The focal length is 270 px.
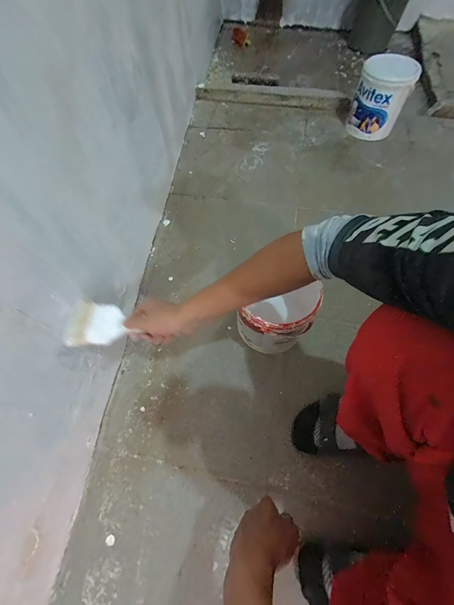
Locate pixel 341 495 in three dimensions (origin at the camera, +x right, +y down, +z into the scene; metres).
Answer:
(0.225, 0.381, 0.534)

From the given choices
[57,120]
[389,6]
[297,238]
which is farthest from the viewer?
[389,6]

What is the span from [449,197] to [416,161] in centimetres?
18.8

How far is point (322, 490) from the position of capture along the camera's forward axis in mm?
543

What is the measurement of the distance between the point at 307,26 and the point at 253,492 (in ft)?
7.779

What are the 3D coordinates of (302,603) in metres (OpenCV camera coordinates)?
(0.134, 0.534, 0.481)

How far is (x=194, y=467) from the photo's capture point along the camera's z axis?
1.891ft

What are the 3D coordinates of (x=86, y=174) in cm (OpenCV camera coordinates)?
(-25.7, -23.4, 49.4)

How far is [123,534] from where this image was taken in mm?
523

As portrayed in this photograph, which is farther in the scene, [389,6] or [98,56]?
[389,6]

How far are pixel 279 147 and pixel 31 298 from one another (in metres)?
0.982

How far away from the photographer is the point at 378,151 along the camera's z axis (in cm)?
104.3

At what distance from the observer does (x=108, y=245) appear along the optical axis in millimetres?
585

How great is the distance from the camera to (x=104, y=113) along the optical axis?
21.12 inches

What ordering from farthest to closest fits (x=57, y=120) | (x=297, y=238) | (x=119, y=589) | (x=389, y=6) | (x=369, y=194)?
(x=389, y=6)
(x=369, y=194)
(x=119, y=589)
(x=57, y=120)
(x=297, y=238)

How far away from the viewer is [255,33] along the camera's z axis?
162.3cm

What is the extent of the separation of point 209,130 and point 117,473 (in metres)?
1.173

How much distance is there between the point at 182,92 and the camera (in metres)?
1.032

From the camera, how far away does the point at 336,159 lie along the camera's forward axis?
3.321ft

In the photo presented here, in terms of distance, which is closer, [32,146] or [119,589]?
[32,146]

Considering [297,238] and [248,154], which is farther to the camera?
[248,154]

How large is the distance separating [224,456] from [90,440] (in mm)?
285

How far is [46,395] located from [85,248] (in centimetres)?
25.9
